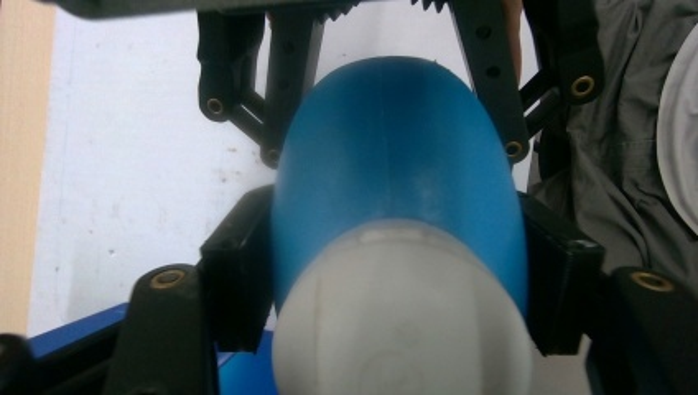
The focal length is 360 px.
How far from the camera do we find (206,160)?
36.5cm

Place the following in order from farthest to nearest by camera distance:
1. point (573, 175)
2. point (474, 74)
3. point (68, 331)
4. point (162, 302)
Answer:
point (573, 175) > point (68, 331) > point (474, 74) > point (162, 302)

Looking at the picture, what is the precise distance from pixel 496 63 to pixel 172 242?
369mm

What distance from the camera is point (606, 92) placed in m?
0.430

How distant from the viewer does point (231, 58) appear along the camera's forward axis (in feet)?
0.312

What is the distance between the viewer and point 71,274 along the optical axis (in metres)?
0.386

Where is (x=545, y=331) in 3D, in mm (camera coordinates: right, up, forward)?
(42, -29, 76)

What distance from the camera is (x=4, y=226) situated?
39.8cm

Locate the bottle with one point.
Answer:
(395, 180)

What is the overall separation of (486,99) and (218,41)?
71mm

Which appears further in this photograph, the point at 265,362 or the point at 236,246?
the point at 265,362

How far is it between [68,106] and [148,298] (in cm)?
43.1

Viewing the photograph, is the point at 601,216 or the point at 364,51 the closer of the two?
the point at 364,51

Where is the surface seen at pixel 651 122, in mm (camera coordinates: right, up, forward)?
(340, 85, 399)

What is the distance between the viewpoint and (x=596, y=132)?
0.439m

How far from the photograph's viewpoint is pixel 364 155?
0.225 feet

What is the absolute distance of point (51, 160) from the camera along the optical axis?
38.6cm

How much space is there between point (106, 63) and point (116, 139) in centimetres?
8.1
